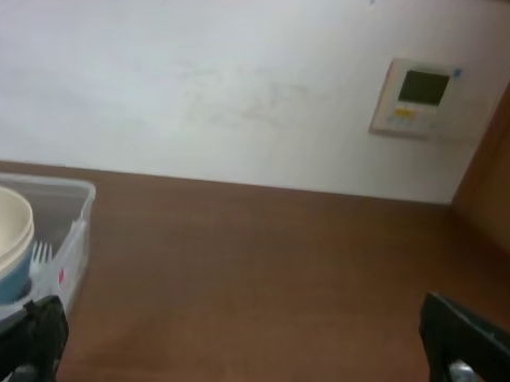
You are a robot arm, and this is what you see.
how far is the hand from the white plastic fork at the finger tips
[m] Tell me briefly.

The Euclidean distance from the gripper fingertips to the white plastic fork is 0.372 metres.

